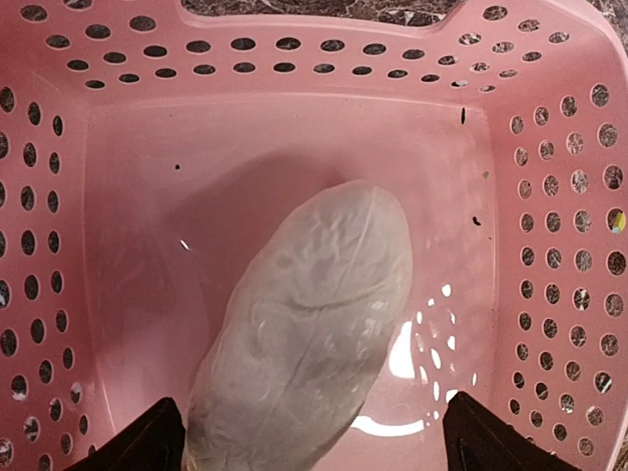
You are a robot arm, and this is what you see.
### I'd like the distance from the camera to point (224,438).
Approximately 8.5 centimeters.

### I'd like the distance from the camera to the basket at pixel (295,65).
Approximately 11.3 centimeters.

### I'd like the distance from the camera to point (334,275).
Approximately 9.4 centimeters.

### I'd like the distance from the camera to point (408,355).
Approximately 14.7 centimeters.

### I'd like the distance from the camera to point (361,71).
Approximately 11.9 centimeters.

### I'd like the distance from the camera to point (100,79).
Approximately 10.0 centimeters.

